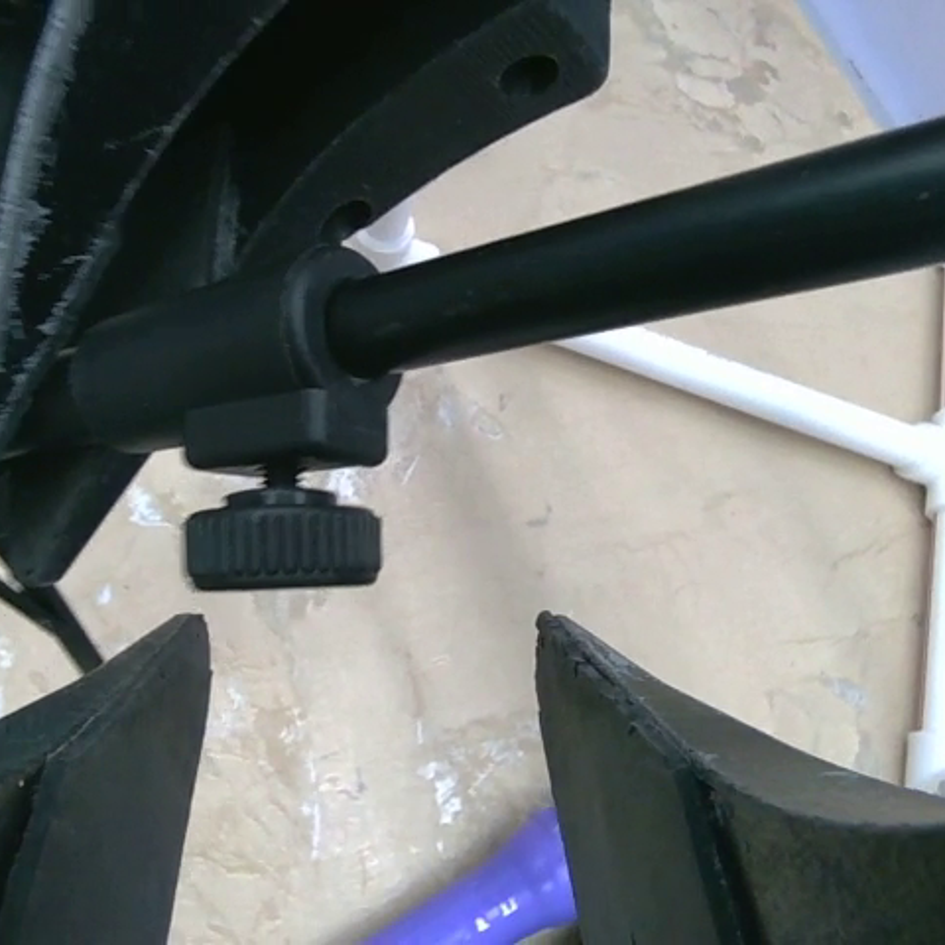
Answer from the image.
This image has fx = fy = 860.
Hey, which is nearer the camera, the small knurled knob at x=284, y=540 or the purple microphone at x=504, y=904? the small knurled knob
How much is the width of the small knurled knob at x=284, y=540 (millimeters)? approx. 11 millimeters
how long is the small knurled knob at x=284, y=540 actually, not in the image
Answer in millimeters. approx. 21 millimeters
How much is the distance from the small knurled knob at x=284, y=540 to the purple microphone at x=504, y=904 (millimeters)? approx. 334 millimeters
